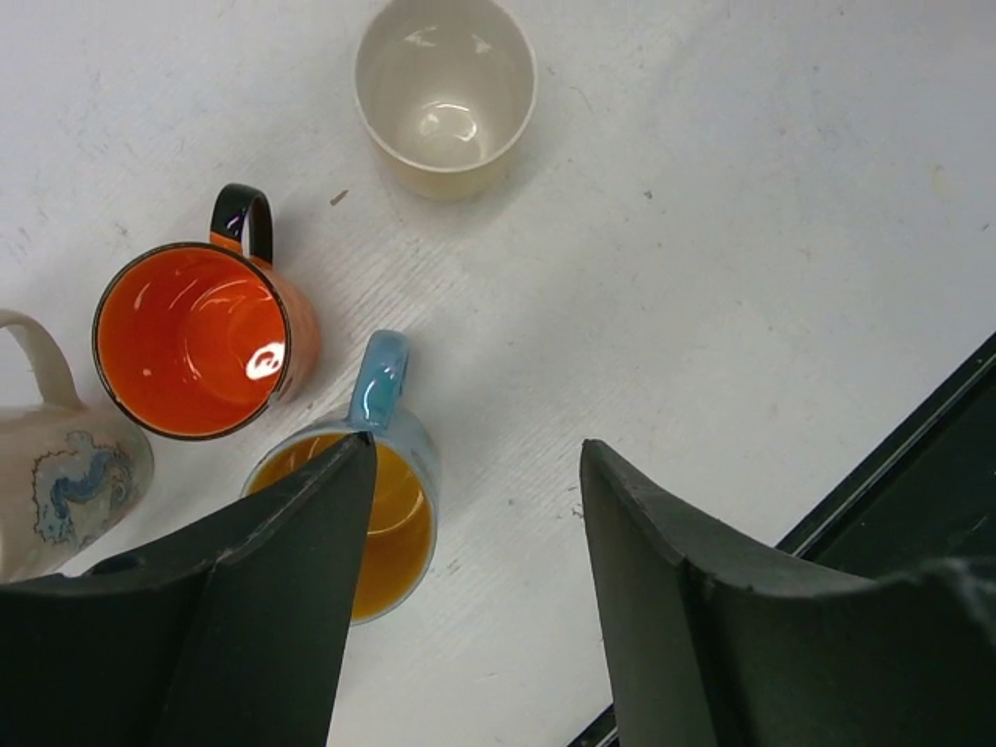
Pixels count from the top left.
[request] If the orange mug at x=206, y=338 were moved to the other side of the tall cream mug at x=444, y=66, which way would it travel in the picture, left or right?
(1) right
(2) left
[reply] (1) right
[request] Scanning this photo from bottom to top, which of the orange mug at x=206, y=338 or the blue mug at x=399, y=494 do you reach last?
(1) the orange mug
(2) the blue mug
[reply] (1) the orange mug
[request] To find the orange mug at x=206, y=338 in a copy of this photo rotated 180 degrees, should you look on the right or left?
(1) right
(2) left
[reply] (1) right
